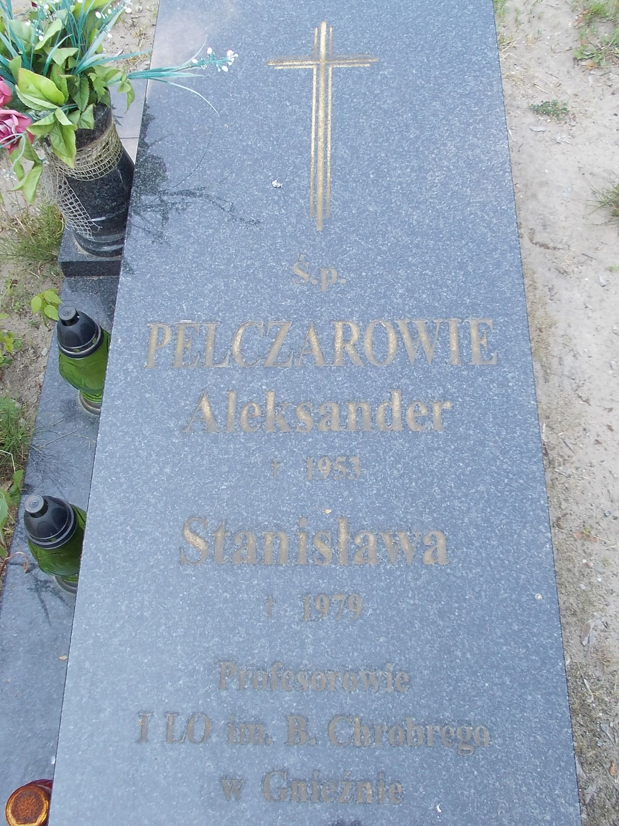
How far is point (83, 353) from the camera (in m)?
1.446
